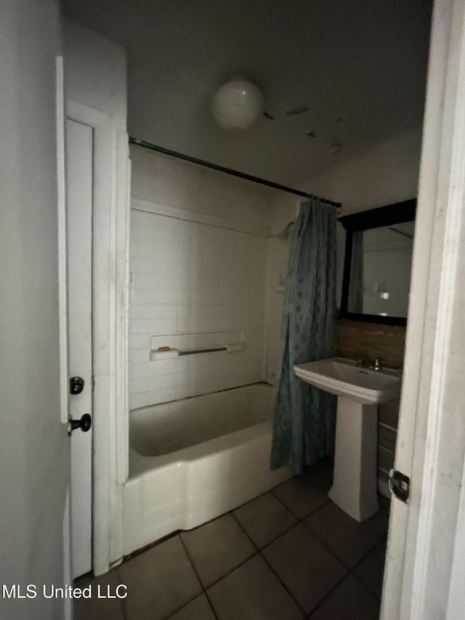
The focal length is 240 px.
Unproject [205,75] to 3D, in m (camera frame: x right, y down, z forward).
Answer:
(-0.13, -1.14, 1.15)

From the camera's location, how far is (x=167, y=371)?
76.4 inches

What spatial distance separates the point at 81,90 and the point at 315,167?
1.64 metres

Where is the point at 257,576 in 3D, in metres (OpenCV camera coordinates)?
(0.11, 1.21, 1.08)

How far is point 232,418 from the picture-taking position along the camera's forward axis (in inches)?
87.4

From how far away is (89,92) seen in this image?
934mm

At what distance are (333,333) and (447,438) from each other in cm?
145

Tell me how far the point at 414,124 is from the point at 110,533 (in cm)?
272

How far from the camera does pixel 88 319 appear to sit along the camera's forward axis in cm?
97

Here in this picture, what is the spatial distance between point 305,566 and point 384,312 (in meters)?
1.47

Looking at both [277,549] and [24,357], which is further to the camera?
[277,549]

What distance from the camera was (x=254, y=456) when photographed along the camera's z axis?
1.47 metres

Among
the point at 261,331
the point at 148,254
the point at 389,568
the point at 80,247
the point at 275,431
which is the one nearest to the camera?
the point at 389,568

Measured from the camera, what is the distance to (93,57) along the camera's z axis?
95 cm

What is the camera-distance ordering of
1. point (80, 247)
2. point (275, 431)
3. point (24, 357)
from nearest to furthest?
point (24, 357) < point (80, 247) < point (275, 431)

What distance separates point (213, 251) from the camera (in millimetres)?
2109

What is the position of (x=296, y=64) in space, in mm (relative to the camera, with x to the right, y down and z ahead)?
(290, -1109, 1069)

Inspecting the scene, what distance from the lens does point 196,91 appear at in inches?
49.1

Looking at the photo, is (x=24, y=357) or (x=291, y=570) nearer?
(x=24, y=357)

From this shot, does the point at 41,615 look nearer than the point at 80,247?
Yes

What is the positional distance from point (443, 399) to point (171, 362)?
180cm

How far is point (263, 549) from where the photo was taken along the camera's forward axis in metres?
1.20

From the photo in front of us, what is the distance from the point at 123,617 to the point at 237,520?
62cm
